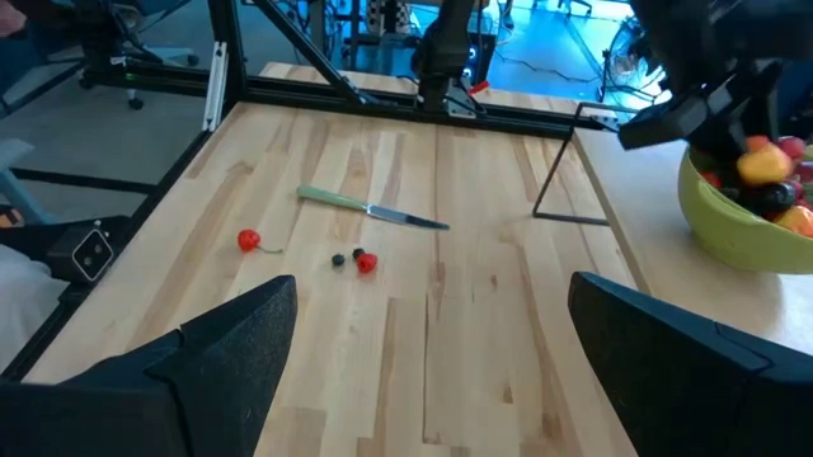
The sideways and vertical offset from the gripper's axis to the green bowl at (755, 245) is 0.245 metres to the right and 0.061 metres down.
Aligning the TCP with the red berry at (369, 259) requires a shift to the left.
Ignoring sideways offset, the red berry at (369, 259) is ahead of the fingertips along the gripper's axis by 0.352 metres.
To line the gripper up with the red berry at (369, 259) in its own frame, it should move 0.053 metres to the left and 0.152 metres down.
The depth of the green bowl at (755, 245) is 0.298 metres.
